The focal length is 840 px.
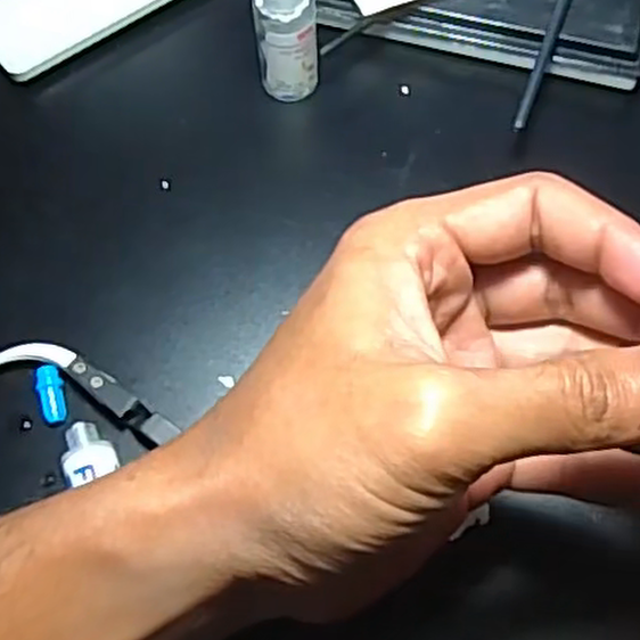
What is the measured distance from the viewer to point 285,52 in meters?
0.315

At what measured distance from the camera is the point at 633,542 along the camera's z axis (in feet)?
0.881

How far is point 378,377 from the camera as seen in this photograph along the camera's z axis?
6.75 inches

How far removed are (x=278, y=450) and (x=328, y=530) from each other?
0.063ft

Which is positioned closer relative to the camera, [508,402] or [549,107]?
[508,402]

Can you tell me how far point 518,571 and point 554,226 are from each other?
4.80 inches

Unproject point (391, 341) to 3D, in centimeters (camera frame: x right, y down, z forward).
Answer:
(1.6, 0.5, 18.8)

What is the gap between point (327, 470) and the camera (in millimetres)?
172

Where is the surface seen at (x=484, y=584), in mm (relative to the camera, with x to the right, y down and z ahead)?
(52, 84, 267)

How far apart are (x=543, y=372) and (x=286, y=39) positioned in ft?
0.619

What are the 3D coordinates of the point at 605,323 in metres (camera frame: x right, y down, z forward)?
(0.075, 0.001, 0.216)

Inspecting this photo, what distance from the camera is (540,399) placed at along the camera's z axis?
0.169 metres

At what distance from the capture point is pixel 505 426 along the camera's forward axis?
0.166 metres

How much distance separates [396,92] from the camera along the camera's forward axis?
34.2cm

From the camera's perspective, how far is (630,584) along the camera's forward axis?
0.867 feet

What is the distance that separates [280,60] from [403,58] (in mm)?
59

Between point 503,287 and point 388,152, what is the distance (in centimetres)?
12.1

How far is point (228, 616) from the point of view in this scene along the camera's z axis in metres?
0.202

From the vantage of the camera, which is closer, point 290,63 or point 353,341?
point 353,341

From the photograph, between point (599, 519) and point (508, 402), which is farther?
point (599, 519)

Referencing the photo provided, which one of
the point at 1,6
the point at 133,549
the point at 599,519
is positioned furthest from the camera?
the point at 1,6

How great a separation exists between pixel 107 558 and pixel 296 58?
205 mm

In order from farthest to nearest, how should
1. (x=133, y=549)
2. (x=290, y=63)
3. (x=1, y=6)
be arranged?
(x=1, y=6) > (x=290, y=63) > (x=133, y=549)
